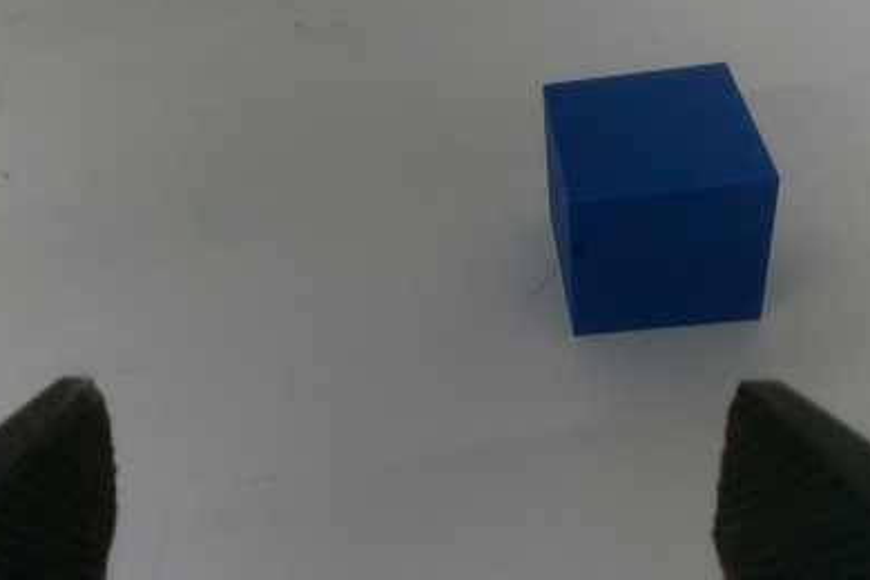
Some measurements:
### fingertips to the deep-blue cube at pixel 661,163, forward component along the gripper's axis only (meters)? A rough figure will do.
Around 0.14 m.

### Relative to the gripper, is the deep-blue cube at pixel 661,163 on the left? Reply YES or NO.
NO.

